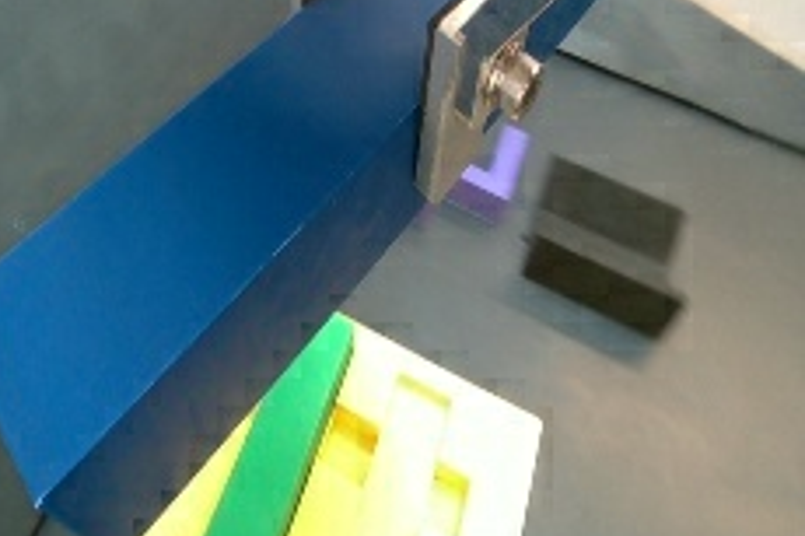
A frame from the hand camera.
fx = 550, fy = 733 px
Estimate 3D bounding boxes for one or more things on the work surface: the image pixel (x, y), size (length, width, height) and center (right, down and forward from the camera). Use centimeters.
1. black block: [600, 243], [11.8, 9.0, 4.8], [17.4, -3.0, 49.1] cm

